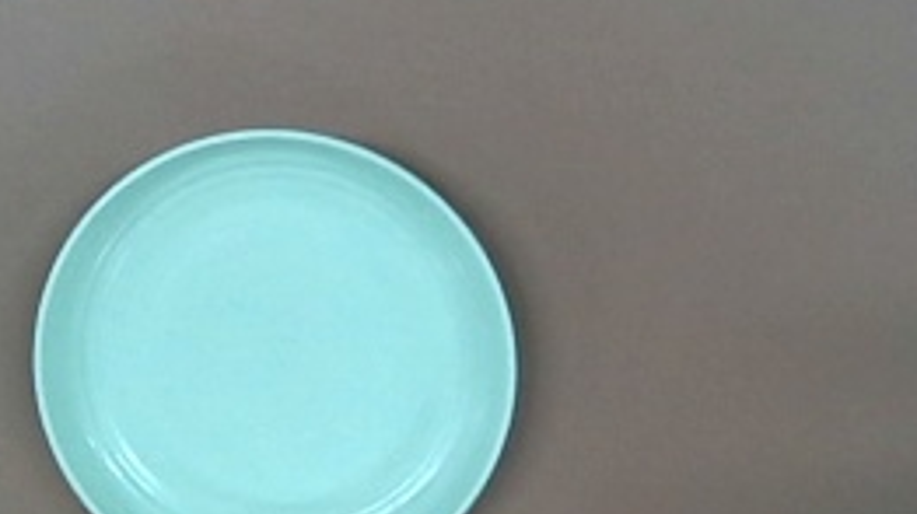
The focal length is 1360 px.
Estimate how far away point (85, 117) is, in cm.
56.6
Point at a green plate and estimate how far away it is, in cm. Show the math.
Location: (281, 361)
Endpoints: (33, 365), (519, 365)
Apparent span = 519 - 33 = 486 px
Physical span: about 20.1 cm
Depth = focal length * physical span / apparent span = 1360 * 20.1 / 486 = 56.2 cm
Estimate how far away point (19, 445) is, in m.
0.592
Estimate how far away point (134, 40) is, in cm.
56.0
